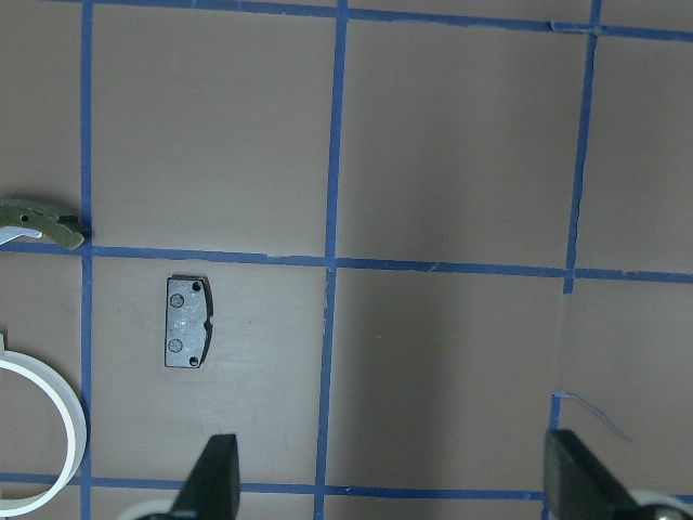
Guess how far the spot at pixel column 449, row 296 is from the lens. 507 mm.
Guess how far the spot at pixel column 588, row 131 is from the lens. 495 mm.
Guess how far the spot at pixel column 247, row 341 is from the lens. 505 mm.
